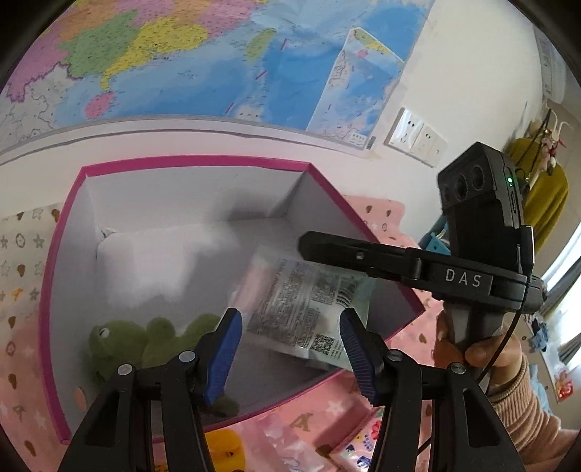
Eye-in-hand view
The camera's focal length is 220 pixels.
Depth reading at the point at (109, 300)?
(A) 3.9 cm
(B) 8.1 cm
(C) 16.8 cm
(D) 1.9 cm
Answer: C
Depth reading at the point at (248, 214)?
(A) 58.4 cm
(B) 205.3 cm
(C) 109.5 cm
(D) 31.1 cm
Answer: D
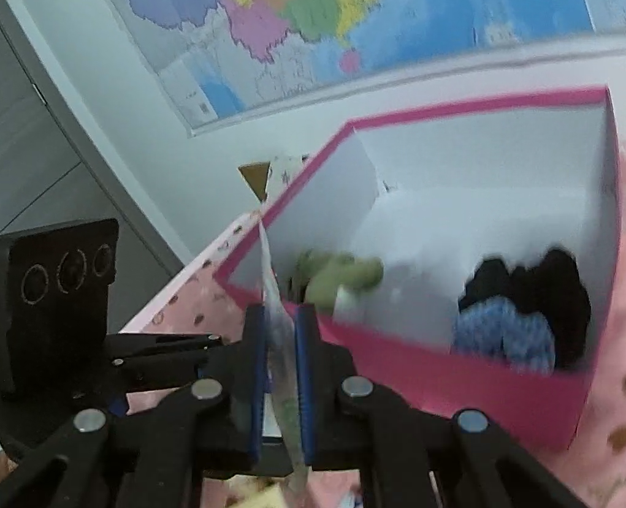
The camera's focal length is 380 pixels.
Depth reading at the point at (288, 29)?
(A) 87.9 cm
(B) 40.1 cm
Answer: B
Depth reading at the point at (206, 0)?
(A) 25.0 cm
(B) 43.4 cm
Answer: B
